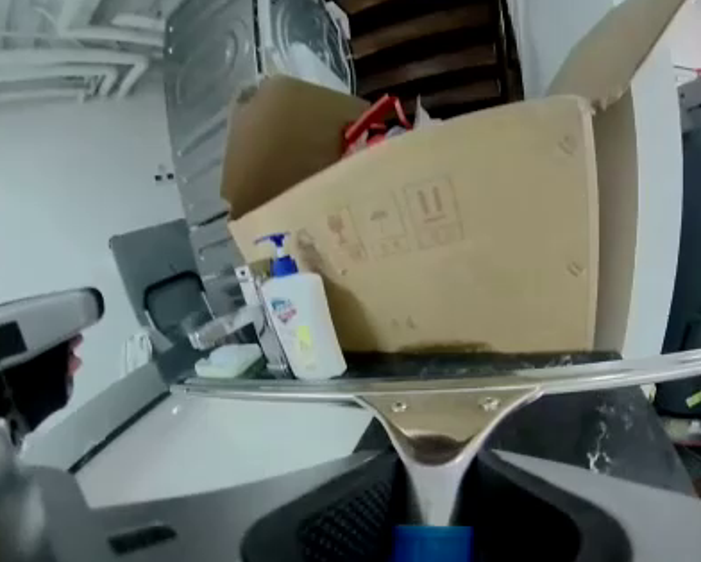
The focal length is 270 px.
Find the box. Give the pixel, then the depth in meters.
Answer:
(437, 244), 0.282 meters

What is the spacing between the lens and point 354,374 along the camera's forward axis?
0.37 meters

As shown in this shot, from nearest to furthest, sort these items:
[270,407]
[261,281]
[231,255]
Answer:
[270,407], [261,281], [231,255]

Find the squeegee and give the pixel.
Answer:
(437, 416)

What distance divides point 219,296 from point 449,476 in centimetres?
106.6

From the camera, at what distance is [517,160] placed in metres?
0.20

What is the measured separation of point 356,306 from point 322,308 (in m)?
0.05

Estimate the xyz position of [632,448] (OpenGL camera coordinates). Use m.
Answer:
(0.210, -0.129, -0.107)

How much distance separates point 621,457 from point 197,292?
2.53 metres

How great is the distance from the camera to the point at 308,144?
57.4cm

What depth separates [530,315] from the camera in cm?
26.4

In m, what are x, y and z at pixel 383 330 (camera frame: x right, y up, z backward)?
(0.045, -0.070, -0.380)

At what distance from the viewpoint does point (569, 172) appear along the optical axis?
0.18m

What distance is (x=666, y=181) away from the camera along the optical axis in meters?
0.25

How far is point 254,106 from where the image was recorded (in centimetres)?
39.1

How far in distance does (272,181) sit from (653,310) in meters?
0.80

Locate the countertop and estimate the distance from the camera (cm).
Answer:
(578, 430), 15.0 cm

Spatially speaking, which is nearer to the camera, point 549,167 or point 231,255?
point 549,167

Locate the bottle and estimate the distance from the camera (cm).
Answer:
(299, 315), 35.1 cm

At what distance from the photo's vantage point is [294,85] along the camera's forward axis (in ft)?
1.41

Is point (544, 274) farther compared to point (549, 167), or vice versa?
point (544, 274)
